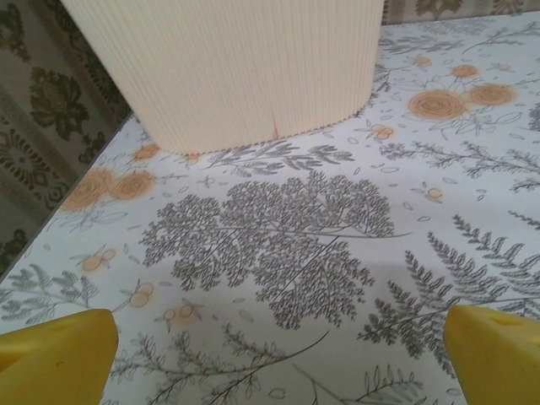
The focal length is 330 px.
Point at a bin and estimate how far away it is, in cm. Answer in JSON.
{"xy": [228, 68], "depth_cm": 20.5}
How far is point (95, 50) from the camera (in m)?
0.206
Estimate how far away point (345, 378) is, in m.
0.141
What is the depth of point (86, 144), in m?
0.362
